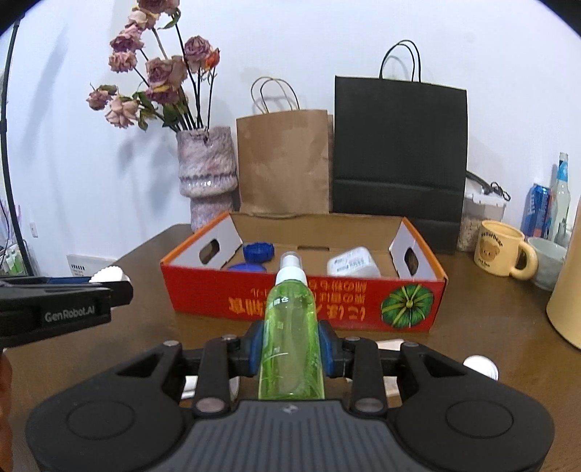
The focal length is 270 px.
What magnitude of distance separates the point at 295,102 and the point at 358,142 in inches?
7.87

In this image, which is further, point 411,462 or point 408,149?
point 408,149

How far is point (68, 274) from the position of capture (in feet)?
3.33

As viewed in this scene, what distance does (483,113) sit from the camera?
430mm

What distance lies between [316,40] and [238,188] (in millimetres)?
408

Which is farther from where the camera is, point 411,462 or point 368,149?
point 368,149

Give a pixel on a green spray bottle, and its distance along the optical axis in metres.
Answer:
[291,334], 0.124 metres

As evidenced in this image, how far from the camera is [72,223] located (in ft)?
2.81

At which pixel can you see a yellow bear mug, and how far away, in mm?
[503, 251], 369 mm

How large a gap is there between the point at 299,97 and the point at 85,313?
58.7 cm

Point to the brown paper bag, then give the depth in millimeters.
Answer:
(285, 163), 530 millimeters

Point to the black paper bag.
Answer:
(399, 153)

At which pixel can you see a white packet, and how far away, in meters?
(354, 267), 0.321 meters

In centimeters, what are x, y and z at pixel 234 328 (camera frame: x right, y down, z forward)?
(-6.7, 7.8, 30.6)

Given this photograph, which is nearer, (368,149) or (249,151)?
(368,149)

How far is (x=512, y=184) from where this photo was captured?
47.8 cm

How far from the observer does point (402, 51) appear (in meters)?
0.42

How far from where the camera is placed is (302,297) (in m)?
0.15

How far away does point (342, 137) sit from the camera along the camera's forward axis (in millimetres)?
446

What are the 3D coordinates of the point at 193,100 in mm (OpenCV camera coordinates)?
(-246, -404, 555)

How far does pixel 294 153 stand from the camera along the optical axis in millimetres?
519

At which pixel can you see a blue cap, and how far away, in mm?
(258, 251), 451 mm

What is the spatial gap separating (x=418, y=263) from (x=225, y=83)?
22.85 inches
